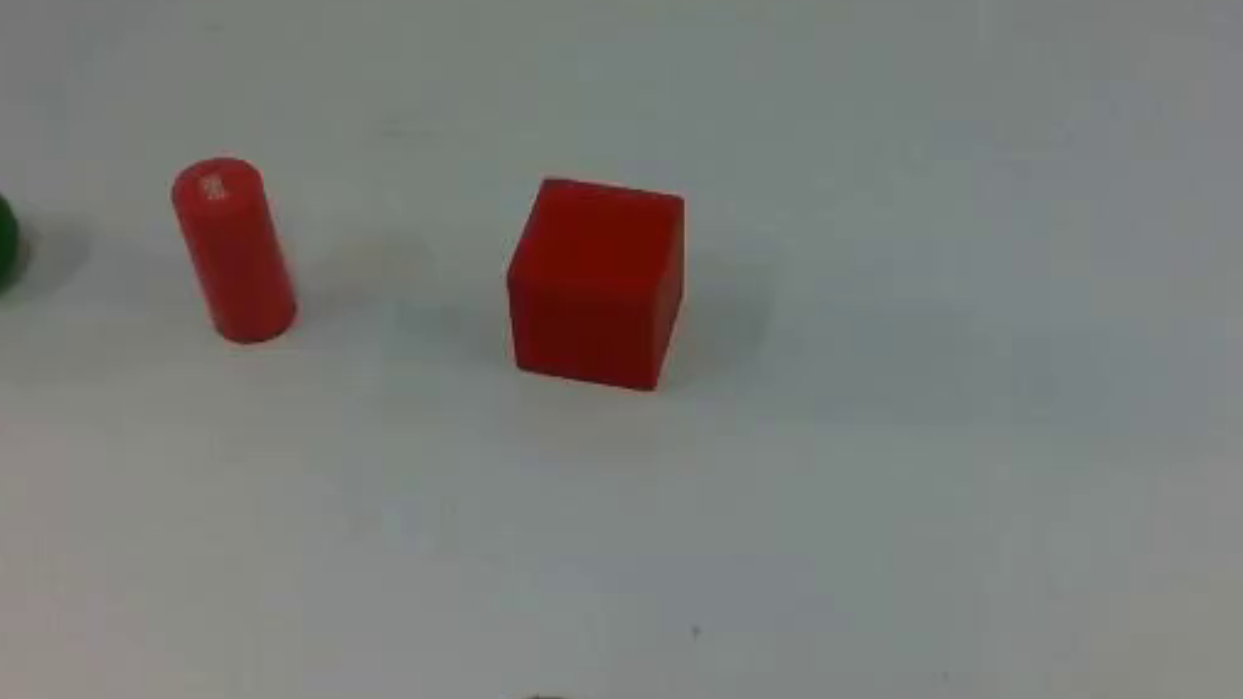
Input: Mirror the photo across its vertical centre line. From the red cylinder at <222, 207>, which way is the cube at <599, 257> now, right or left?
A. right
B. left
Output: B. left
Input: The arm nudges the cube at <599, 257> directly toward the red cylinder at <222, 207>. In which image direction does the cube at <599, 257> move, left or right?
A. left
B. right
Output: A. left
